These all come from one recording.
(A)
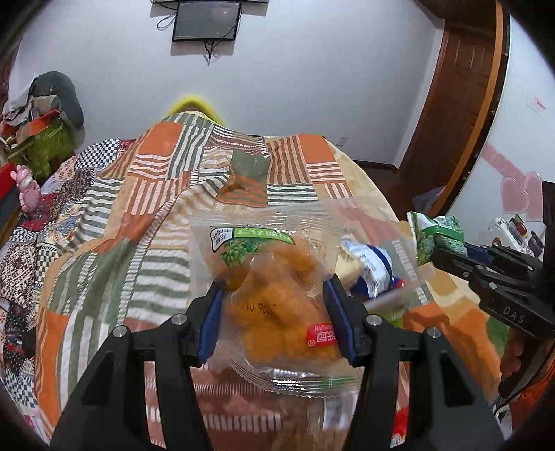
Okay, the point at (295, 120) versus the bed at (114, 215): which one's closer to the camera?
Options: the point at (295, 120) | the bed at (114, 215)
the bed at (114, 215)
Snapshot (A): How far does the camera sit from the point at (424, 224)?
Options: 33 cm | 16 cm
16 cm
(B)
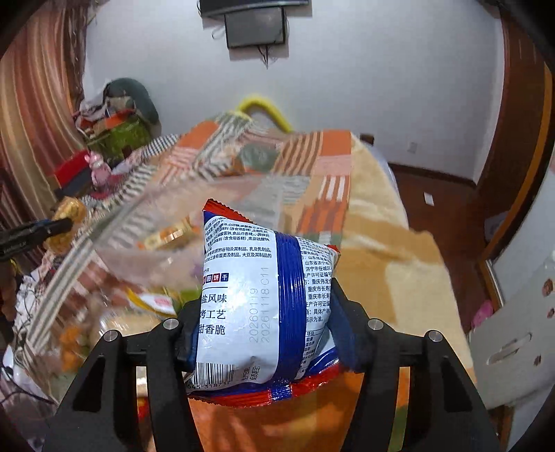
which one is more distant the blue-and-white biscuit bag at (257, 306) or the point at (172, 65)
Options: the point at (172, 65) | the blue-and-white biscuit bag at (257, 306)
the point at (172, 65)
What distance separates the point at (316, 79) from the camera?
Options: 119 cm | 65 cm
119 cm
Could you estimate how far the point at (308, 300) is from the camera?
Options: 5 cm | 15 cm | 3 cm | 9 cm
9 cm
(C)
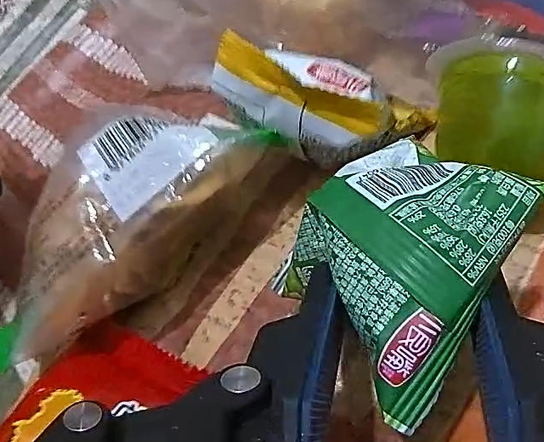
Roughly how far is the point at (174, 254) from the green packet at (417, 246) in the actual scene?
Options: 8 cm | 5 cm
8 cm
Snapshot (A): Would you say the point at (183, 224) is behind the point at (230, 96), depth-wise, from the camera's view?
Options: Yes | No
No
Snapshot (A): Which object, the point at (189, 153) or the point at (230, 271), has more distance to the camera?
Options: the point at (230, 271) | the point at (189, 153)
the point at (189, 153)
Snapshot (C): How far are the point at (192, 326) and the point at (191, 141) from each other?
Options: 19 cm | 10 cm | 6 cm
6 cm
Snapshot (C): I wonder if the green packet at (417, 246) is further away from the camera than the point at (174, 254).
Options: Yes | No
No
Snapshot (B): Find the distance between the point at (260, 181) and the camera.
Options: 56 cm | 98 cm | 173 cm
56 cm
